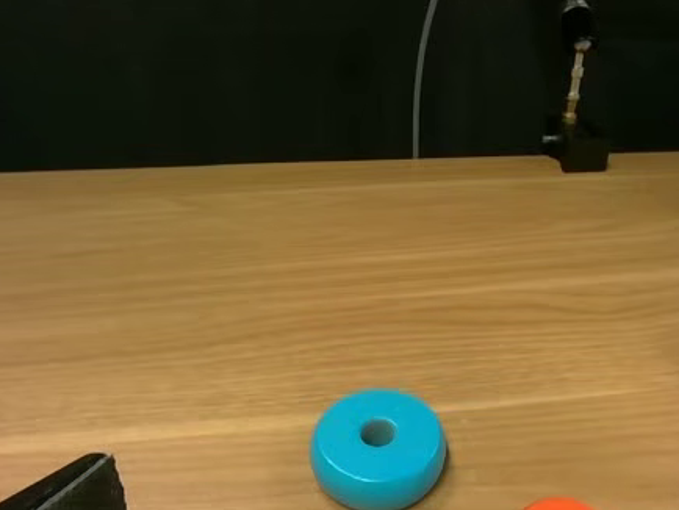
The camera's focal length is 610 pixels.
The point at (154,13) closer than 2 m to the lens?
yes
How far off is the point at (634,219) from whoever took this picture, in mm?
Somewhere near 492 mm.
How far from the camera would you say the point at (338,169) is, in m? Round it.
I'd say 0.59 m.
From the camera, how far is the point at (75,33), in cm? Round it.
Around 64 cm.
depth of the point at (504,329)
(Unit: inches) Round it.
I'd say 15 in.
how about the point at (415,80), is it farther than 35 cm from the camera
yes
